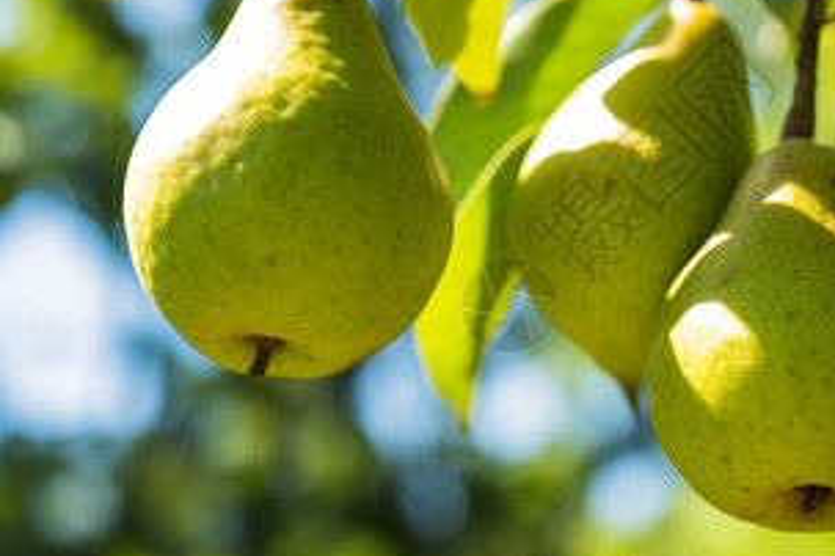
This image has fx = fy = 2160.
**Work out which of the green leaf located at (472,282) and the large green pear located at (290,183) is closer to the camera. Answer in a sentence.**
Pretty sure it's the large green pear.

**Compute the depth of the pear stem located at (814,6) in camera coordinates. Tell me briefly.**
Estimated at 0.502 metres.

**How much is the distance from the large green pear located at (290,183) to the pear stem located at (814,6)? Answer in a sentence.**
The distance is about 0.144 metres.

